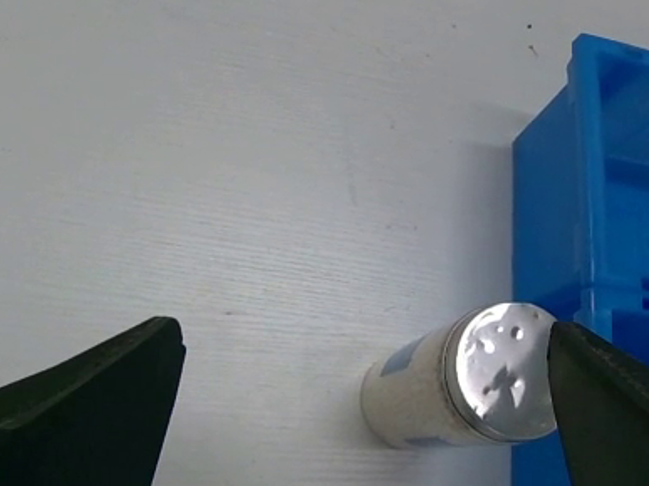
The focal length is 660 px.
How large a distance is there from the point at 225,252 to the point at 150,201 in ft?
0.176

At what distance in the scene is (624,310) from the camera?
0.322 metres

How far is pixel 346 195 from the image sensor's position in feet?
1.414

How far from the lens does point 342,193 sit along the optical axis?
16.95 inches

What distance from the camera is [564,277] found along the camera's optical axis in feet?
1.197

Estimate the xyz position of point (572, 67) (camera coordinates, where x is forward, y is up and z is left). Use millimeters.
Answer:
(373, 102, -144)

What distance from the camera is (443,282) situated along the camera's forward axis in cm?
42.6

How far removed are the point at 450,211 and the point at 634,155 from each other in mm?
155

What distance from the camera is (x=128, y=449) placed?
0.124 meters

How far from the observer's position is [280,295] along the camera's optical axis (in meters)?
0.402

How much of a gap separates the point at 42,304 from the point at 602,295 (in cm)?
30.0

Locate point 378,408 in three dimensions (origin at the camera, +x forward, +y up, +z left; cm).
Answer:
(36.0, -9.1, -3.0)

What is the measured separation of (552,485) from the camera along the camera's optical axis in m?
0.344

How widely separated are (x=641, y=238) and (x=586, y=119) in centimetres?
15.4

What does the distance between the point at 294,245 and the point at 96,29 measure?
0.609 ft

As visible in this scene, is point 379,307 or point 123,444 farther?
point 379,307

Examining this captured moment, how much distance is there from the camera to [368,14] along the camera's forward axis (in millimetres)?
476

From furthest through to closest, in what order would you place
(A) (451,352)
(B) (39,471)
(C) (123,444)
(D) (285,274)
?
(D) (285,274)
(A) (451,352)
(C) (123,444)
(B) (39,471)

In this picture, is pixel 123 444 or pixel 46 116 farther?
pixel 46 116

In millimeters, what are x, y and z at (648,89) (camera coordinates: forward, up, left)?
(396, 96, -203)

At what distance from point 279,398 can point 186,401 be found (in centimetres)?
5.1

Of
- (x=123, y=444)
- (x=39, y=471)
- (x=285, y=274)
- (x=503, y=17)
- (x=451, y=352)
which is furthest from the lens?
(x=503, y=17)

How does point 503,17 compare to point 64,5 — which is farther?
point 503,17
